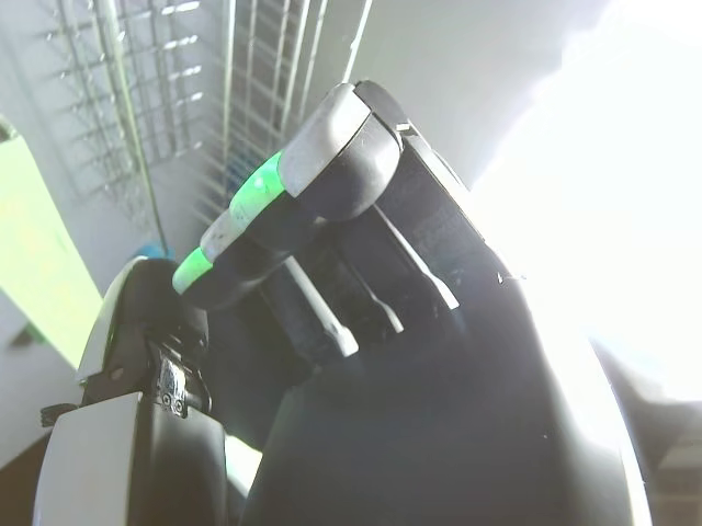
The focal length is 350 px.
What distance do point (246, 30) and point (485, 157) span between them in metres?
0.279

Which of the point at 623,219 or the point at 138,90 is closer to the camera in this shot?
the point at 138,90

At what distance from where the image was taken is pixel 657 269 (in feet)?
1.455

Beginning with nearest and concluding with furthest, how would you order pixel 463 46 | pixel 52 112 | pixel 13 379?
pixel 52 112 < pixel 463 46 < pixel 13 379

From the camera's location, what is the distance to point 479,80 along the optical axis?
1.170ft

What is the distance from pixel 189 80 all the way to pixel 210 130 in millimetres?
75

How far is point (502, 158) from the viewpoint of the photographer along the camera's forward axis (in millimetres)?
403

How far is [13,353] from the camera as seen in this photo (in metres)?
0.445

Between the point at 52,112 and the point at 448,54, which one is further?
the point at 448,54

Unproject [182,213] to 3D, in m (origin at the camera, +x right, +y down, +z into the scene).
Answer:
(-0.253, -0.080, 0.477)

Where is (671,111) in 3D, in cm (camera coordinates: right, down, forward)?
(27.4, -14.7, 31.7)

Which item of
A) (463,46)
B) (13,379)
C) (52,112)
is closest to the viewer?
(52,112)

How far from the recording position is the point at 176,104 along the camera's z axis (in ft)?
1.126

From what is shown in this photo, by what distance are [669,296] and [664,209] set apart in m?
0.148

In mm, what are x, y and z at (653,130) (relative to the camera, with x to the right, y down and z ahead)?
(269, -136, 335)

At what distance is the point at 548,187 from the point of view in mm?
410

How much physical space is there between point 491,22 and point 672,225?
298 mm

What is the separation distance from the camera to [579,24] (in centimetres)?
29.7

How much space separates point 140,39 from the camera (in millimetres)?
271

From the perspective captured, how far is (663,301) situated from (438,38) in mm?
444

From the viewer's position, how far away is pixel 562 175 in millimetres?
394

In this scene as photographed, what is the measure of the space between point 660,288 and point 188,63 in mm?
602
